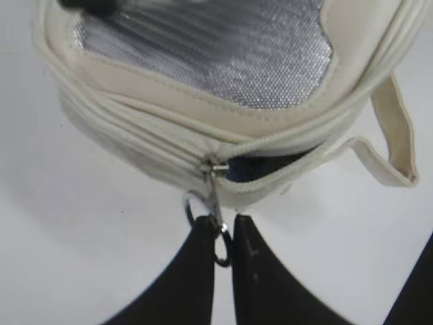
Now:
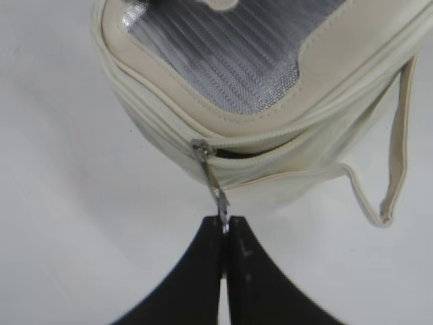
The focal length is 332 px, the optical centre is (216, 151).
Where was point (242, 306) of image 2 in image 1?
on the gripper
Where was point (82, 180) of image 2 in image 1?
[12, 183]
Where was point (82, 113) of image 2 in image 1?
[9, 108]
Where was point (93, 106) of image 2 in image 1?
[22, 100]
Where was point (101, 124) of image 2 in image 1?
[32, 121]
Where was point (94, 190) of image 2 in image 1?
[26, 194]
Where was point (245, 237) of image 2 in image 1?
on the gripper
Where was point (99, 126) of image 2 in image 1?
[30, 123]
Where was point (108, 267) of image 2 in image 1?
[44, 278]
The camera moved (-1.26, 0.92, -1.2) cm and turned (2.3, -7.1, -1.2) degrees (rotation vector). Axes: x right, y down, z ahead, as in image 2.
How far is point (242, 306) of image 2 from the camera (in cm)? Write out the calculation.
Same point in image 1: it moves with the camera, so can't triangulate
Depth ≈ 6.9 cm
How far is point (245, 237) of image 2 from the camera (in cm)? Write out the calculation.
Same point in image 1: it moves with the camera, so can't triangulate
Depth ≈ 9.9 cm
